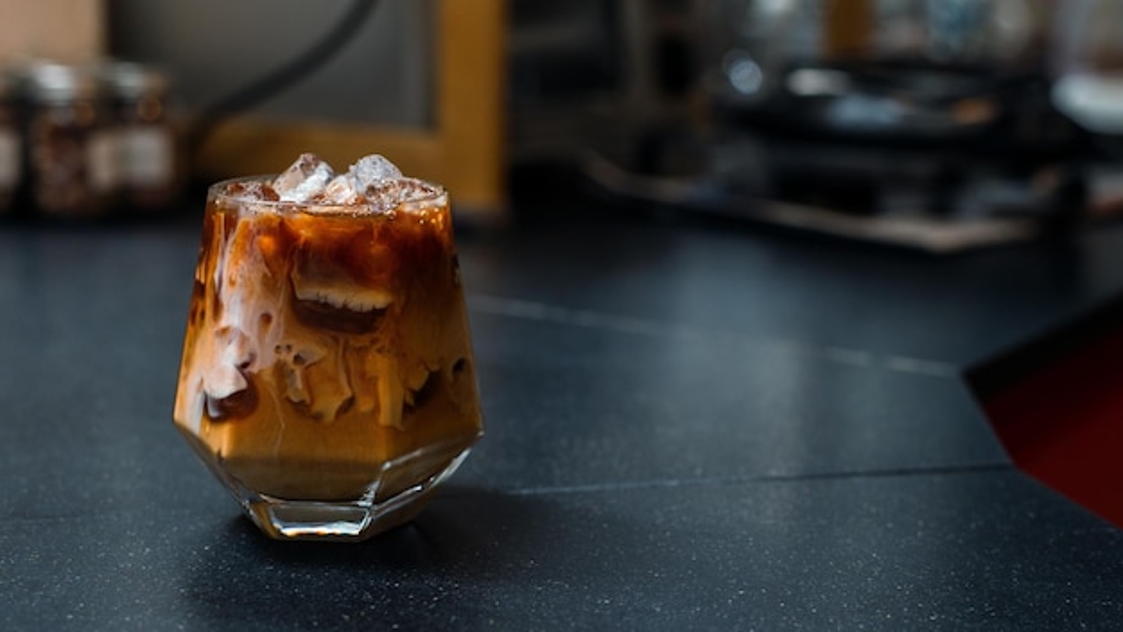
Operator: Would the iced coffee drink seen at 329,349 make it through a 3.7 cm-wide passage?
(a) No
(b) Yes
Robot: (a) No
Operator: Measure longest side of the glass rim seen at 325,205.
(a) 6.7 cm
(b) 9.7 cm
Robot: (a) 6.7 cm
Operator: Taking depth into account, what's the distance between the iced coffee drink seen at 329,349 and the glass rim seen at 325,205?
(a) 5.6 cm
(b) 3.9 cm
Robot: (b) 3.9 cm
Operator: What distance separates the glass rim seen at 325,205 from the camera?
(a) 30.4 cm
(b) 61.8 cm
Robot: (b) 61.8 cm
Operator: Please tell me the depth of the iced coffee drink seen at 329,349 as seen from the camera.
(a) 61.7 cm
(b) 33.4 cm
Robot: (a) 61.7 cm
